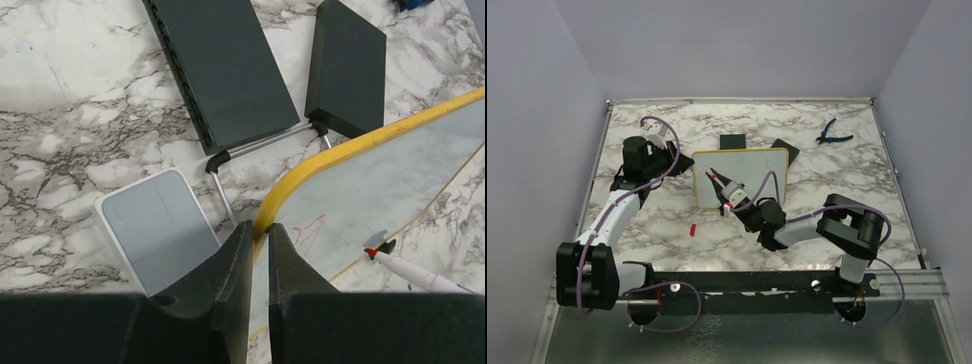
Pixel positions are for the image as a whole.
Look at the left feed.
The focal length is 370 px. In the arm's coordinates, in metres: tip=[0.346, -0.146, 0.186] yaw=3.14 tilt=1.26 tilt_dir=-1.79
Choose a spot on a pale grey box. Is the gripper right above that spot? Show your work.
Pale grey box: pixel (156, 225)
Going straight down, the gripper lands at: (261, 231)
Error right in the picture ≈ -0.002 m
Error up in the picture ≈ 0.030 m
Picture right, in the arm's axes = (cos(yaw), sin(yaw)) = (cos(3.14), sin(3.14)) = (-1.000, 0.002)
Picture up, in the arm's axes = (-sin(yaw), cos(yaw)) = (-0.002, -1.000)
Move = error right × picture right + error up × picture up = -0.002 × (-1.000, 0.002) + 0.030 × (-0.002, -1.000) = (0.002, -0.030) m
Goal = tip + move = (0.346, -0.146) + (0.002, -0.030) = (0.348, -0.176) m
Length of the move = √(0.002² + (-0.030)²) = 0.030 m
Lined up (within 0.02 m)? 0.030 ≥ 0.02, so no
